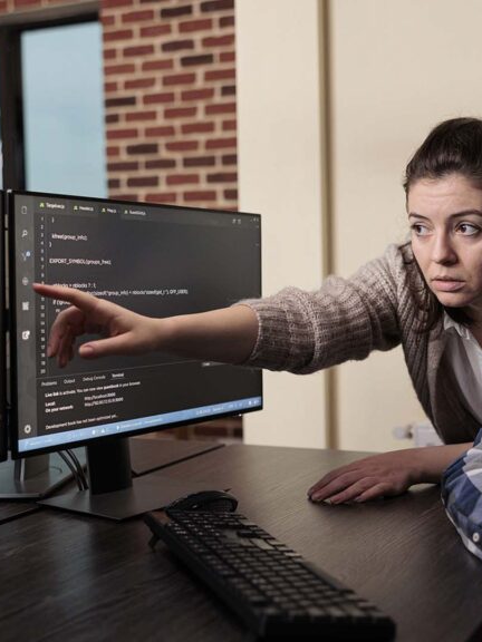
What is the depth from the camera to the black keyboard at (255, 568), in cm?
93.9
